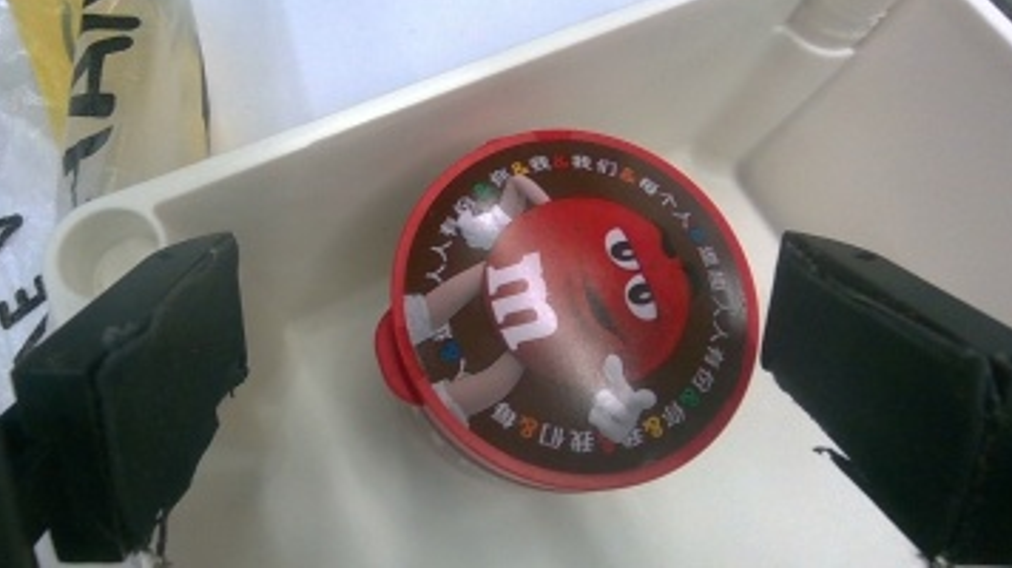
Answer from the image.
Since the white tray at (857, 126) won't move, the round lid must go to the right in the image to meet it.
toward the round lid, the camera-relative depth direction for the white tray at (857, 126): closer
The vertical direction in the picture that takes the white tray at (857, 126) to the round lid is down.
